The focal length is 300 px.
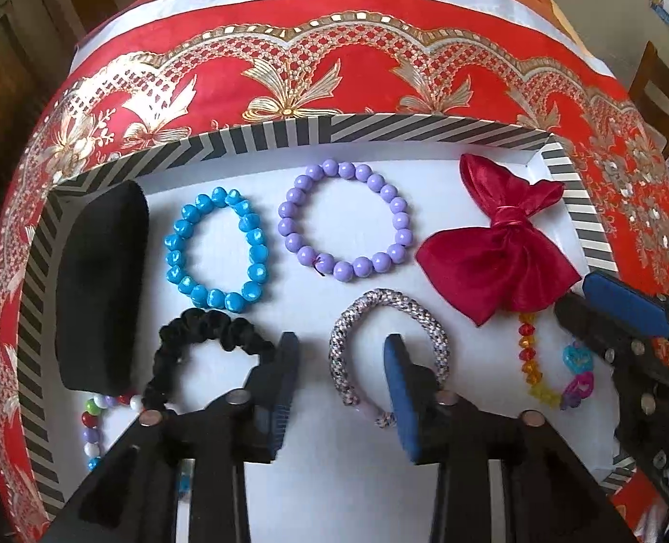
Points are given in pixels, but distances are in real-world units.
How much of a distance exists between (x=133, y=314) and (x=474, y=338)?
0.551 feet

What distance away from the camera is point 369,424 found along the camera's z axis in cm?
11.8

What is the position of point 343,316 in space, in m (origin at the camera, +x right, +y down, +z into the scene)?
(0.004, 0.020, 0.130)

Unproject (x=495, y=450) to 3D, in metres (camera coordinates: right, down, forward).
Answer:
(0.043, 0.048, 0.061)

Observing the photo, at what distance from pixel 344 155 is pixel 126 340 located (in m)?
0.147

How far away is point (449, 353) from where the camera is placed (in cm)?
12.8

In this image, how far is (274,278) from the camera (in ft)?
0.453

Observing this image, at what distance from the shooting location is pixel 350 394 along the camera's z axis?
118 millimetres

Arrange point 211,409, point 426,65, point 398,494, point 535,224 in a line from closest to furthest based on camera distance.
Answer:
point 211,409
point 398,494
point 535,224
point 426,65

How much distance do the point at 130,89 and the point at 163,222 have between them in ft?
0.474

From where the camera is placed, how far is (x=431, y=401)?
7.7 cm

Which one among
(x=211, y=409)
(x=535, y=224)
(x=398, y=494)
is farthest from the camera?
(x=535, y=224)

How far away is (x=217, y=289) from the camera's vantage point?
12.9cm

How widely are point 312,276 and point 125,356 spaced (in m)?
0.100

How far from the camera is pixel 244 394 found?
3.17 inches

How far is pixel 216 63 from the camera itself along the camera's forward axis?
0.558ft

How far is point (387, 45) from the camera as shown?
17.6 cm

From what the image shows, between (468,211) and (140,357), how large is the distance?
19.2cm

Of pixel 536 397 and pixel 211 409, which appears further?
pixel 536 397

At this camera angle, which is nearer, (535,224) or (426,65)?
(535,224)

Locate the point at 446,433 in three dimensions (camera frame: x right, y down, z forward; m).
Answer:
(0.029, 0.043, 0.066)

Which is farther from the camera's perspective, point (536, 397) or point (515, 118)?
point (515, 118)

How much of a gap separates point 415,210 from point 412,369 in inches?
3.49
